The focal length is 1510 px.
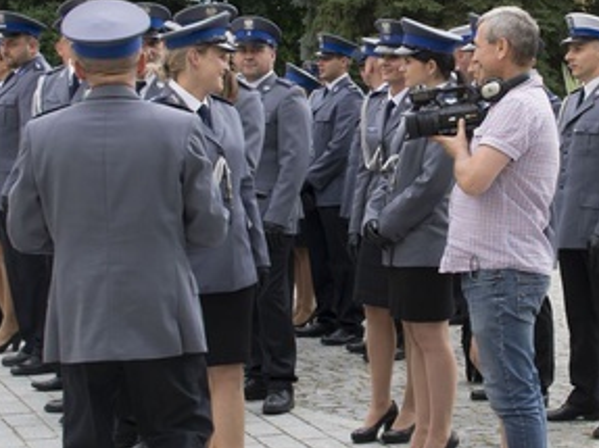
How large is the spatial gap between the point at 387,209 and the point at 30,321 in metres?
3.42

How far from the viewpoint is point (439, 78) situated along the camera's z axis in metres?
6.66

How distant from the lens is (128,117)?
4993mm

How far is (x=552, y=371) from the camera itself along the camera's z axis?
857cm

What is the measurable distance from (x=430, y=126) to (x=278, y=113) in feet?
10.8

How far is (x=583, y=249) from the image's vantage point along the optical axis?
7.81m

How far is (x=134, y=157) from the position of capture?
196 inches

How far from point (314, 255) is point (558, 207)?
381 centimetres

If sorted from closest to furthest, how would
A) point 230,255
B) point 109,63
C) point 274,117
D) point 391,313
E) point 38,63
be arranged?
1. point 109,63
2. point 230,255
3. point 391,313
4. point 274,117
5. point 38,63

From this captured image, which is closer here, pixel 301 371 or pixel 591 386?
pixel 591 386

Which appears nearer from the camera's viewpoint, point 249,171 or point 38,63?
point 249,171

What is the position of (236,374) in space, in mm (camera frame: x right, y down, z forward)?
(-251, 612, 6289)

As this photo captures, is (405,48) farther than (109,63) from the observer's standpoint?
Yes

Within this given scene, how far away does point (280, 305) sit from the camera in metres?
8.59

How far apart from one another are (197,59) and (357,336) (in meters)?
4.93

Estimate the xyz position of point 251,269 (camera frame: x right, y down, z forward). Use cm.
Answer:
(-19, 19, 626)

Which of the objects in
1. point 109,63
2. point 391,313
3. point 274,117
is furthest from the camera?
point 274,117

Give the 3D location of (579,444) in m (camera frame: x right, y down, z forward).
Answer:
(1.40, 1.11, 7.55)

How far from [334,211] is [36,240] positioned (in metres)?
6.13

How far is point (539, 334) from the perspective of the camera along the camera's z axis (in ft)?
27.6

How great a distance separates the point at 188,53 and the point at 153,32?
1.21 metres

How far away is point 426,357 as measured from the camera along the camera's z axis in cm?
681

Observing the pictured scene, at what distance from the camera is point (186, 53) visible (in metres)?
6.33
